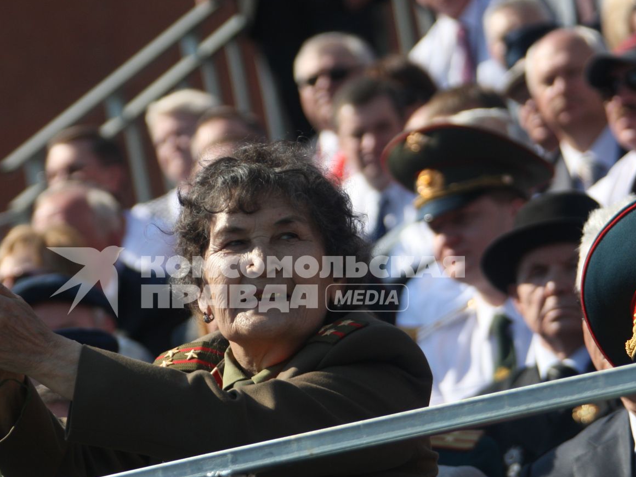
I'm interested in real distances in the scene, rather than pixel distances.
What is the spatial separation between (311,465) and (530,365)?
4467 mm

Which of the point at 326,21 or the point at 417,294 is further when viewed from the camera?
the point at 326,21

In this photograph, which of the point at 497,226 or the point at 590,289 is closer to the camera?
the point at 590,289

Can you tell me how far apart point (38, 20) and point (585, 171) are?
13386mm

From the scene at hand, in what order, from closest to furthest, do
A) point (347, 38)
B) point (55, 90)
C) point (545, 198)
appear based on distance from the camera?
point (545, 198), point (347, 38), point (55, 90)

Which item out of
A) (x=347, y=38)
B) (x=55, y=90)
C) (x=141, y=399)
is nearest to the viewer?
(x=141, y=399)

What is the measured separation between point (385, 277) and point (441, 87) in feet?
17.4

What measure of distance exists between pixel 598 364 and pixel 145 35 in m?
18.5

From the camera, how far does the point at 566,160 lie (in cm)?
1316

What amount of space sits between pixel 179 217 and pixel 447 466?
1.88 meters

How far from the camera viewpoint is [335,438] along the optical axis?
14.2 ft

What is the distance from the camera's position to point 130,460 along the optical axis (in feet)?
19.4

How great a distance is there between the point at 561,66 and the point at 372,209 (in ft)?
5.44

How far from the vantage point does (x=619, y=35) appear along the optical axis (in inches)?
560

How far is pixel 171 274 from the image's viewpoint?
23.0ft

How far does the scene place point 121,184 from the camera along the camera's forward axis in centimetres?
1600

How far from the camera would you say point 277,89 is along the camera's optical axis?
19.0 meters

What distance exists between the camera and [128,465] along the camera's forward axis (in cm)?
592

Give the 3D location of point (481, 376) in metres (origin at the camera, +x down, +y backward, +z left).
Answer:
(0.54, -10.99, -0.64)

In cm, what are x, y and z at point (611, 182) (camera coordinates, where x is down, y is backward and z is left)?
(-23, -1150, -119)

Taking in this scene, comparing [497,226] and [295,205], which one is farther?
[497,226]

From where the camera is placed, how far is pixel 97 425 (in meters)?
5.10

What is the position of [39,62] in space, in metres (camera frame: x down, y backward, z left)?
(-1.60, -25.56, 2.52)
